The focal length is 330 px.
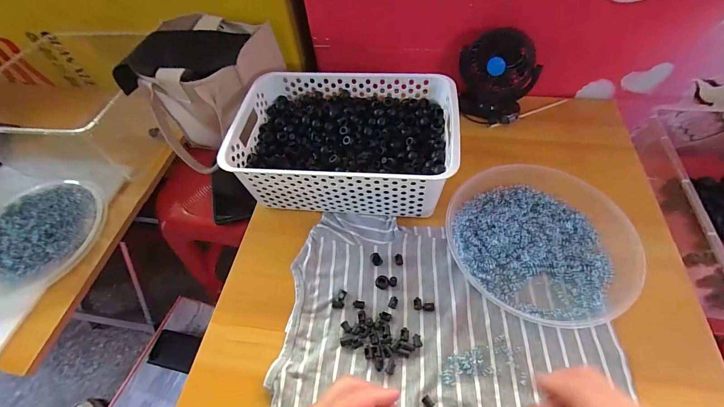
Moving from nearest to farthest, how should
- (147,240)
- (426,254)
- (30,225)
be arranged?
(426,254)
(30,225)
(147,240)

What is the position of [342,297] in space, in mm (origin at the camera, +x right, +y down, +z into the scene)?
(-25, 121, 422)

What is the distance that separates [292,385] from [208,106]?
43.9cm

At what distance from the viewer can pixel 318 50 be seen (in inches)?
25.16

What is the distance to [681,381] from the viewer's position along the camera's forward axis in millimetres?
376

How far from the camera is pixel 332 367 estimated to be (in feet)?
1.244

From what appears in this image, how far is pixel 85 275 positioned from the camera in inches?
20.63

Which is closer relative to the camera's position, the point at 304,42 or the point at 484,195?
the point at 484,195

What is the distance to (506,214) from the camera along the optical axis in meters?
0.456

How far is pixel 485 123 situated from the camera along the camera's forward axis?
0.583m

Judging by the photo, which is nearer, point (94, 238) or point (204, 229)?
point (94, 238)

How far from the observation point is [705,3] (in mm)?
467

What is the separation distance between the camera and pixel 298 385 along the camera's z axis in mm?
371

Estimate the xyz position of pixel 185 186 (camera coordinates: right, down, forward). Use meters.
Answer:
(-0.374, -0.035, 0.694)

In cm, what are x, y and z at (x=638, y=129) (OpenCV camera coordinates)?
(53.2, -14.2, 63.0)

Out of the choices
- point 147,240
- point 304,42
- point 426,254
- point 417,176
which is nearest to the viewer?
point 417,176

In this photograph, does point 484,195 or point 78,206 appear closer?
point 484,195

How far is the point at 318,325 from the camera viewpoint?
408mm

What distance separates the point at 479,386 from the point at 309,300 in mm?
221

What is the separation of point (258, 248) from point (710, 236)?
0.567m

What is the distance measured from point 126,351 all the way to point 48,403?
22.6cm

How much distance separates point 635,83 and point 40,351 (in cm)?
103.3

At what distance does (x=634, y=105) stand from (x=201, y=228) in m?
0.903
